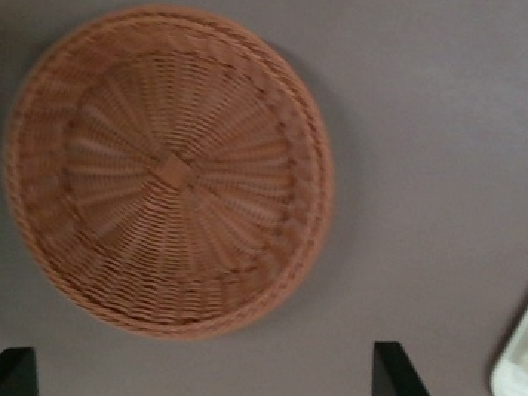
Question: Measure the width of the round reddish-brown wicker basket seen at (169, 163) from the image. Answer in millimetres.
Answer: approximately 289mm

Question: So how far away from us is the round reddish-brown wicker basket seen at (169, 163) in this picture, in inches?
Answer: approximately 21.1in

